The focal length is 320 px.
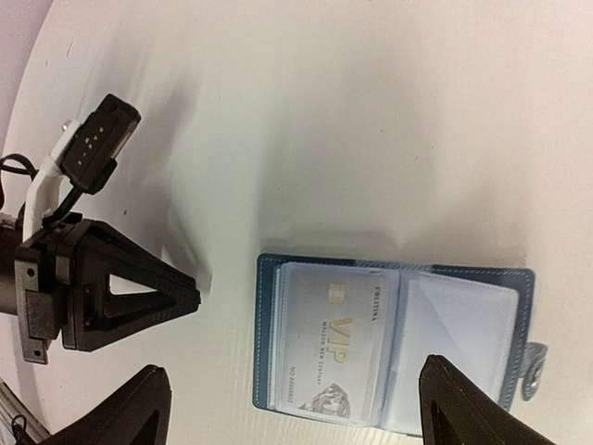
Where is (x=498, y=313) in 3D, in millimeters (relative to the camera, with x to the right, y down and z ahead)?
(101, 44, 127)

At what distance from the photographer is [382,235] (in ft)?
0.57

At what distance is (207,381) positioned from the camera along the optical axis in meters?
0.21

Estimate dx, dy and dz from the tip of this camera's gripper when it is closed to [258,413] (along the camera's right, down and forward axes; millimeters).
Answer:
(-21, 79, 99)

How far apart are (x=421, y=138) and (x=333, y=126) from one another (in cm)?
5.3

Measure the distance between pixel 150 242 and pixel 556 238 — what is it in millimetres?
273

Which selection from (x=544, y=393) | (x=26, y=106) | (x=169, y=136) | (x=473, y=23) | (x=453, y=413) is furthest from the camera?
(x=26, y=106)

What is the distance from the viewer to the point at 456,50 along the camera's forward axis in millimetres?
159

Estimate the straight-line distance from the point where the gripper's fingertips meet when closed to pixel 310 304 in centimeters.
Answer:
8.0

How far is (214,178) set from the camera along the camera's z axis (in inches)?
8.23

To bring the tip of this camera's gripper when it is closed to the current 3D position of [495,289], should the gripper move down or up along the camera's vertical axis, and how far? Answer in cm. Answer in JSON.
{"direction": "up", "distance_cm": 2.0}

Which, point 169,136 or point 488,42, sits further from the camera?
point 169,136

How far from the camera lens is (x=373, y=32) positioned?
177 millimetres

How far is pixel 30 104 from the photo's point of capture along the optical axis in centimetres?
32.1

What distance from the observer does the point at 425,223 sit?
6.50 inches

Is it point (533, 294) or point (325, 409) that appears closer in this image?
point (533, 294)

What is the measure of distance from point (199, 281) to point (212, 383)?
7.5cm

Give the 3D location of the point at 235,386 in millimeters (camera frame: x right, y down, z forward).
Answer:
(-37, 113, 199)

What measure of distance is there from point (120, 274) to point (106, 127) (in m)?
0.08

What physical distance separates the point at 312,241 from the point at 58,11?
1.713 feet

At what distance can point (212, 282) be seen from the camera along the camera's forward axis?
206mm

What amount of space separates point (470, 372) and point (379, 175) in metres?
0.12

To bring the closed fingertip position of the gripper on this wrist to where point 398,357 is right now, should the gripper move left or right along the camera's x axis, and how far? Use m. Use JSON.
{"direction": "right", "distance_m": 0.059}

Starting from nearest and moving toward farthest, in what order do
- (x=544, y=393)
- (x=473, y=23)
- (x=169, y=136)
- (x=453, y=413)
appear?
1. (x=453, y=413)
2. (x=544, y=393)
3. (x=473, y=23)
4. (x=169, y=136)

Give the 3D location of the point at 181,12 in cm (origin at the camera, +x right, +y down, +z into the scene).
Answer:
(-9.8, -18.9, 23.1)

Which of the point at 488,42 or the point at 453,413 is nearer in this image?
the point at 453,413

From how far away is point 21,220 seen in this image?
143 mm
